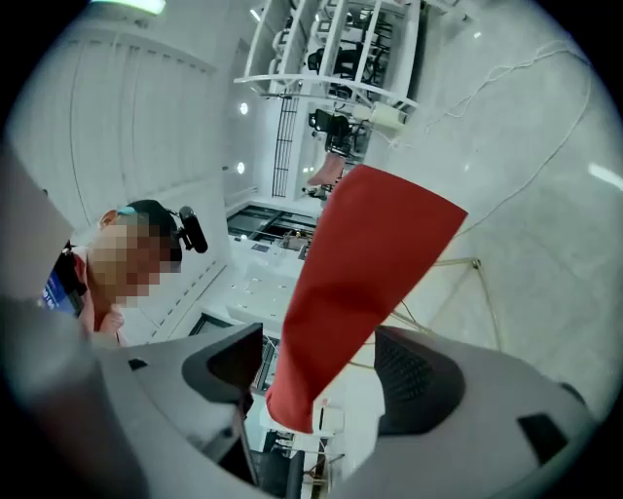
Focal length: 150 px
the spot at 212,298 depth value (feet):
8
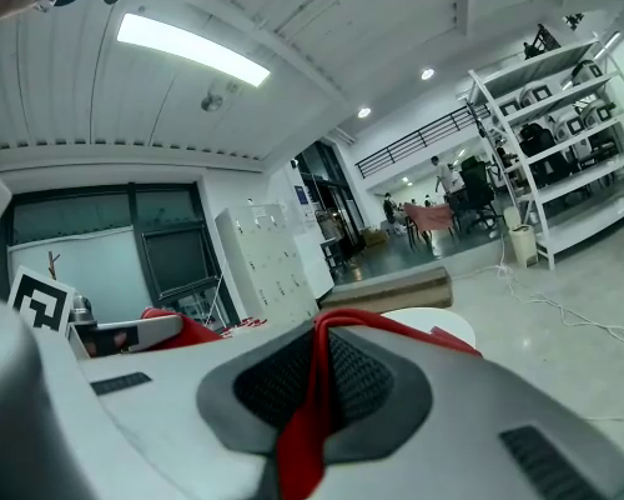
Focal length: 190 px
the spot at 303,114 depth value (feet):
8
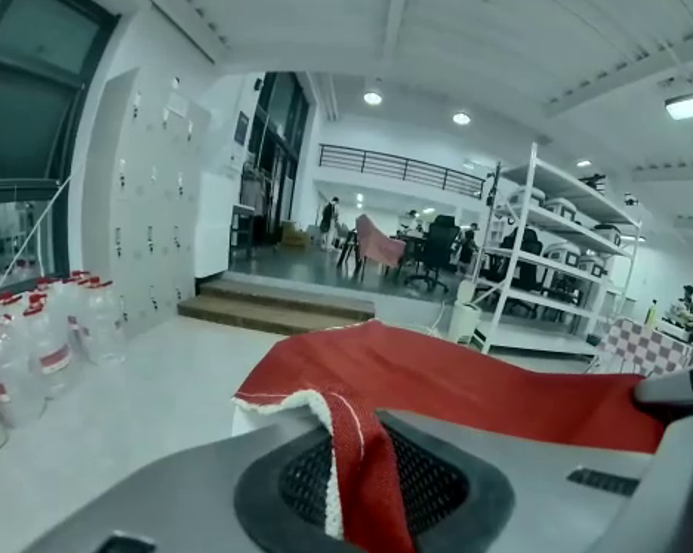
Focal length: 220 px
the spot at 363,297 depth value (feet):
8
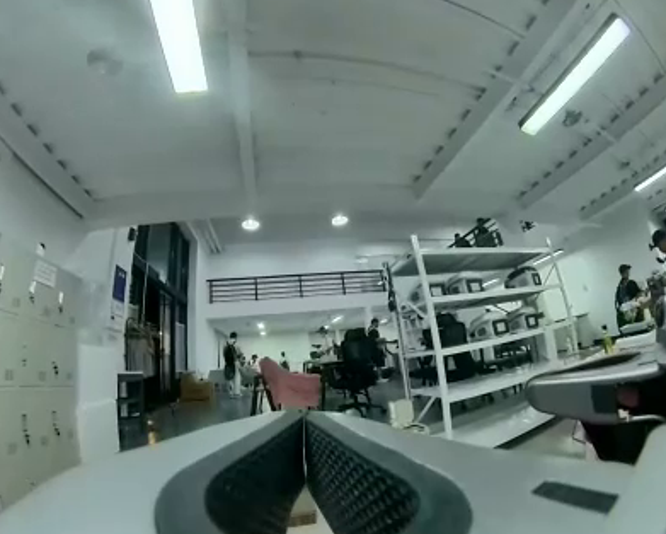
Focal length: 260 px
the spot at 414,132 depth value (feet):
8
